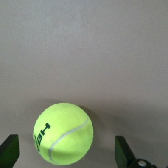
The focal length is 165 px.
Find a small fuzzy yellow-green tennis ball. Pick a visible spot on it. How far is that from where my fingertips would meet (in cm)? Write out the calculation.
Where the fingertips would meet: pixel (68, 139), depth ~ 16.4 cm
Small fuzzy yellow-green tennis ball: pixel (63, 133), depth ~ 15.3 cm
Ahead = object depth - fingertip depth = 15.3 - 16.4 = -1.1 cm
Right of the fingertips ~ -0.4 cm
Down from the fingertips ~ -1.0 cm
Total distance = sqrt(ahead**2 + right**2 + down**2) = sqrt((-1.1)**2 + (-0.4)**2 + (-1.0)**2) = 1.5 cm
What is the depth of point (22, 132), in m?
0.222
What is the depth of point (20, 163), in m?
0.224
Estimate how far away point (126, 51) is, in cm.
20.5
